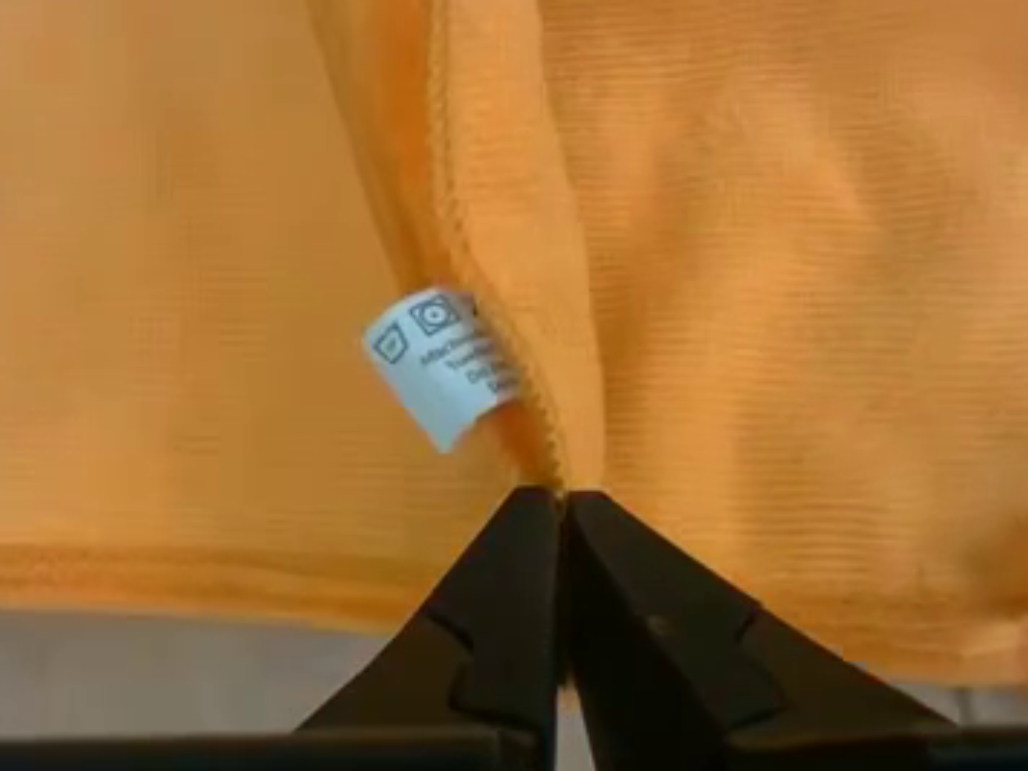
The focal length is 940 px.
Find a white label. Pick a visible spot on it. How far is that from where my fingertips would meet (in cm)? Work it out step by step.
Where the fingertips would meet: at (582, 525), depth ≈ 10.9 cm
White label: at (449, 371), depth ≈ 12.2 cm
Forward = object depth − fingertip depth = 12.2 − 10.9 = 1.3 cm
Right of the fingertips ≈ -1.6 cm
Down from the fingertips ≈ -1.8 cm
Distance = √(forward² + right² + down²) = √(1.3² + (-1.6)² + (-1.8)²) = 2.7 cm
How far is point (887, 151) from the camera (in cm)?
16.8
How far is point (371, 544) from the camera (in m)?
0.163
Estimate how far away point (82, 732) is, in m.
0.179
